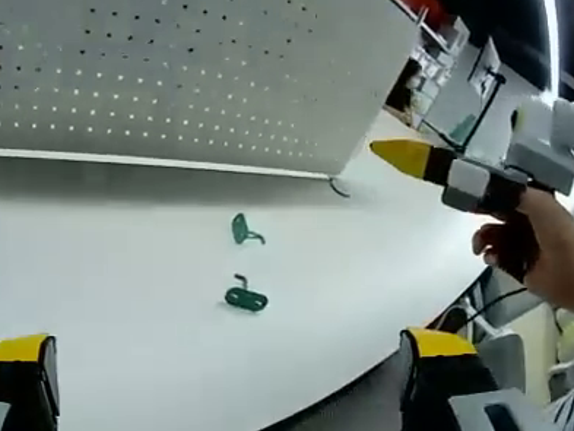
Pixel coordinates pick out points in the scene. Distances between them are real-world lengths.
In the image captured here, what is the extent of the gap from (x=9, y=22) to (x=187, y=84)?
0.793ft

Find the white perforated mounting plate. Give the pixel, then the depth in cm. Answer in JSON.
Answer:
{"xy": [151, 22], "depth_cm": 27.3}

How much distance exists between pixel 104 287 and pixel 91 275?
18 millimetres

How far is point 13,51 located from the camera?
7.90 inches

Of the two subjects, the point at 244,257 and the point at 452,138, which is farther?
the point at 452,138

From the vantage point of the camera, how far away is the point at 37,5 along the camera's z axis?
0.600ft

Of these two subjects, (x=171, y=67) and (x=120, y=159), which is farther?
(x=120, y=159)

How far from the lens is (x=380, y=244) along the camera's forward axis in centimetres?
55.8

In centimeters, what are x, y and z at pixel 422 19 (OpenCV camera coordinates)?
(183.4, -232.7, 303.5)

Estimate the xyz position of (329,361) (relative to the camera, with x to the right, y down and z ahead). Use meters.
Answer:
(0.053, 0.162, 0.319)

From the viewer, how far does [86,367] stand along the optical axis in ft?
0.62

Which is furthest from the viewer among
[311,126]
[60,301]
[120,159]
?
[311,126]

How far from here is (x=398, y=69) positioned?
525 millimetres

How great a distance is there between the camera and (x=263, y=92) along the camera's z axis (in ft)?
1.39

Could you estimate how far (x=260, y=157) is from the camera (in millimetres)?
518

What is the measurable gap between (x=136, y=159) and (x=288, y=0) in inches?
12.10

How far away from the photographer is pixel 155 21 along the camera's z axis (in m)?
0.28

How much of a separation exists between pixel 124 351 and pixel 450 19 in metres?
5.25

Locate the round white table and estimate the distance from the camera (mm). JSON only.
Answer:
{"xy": [48, 271], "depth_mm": 226}

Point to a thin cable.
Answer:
(342, 189)
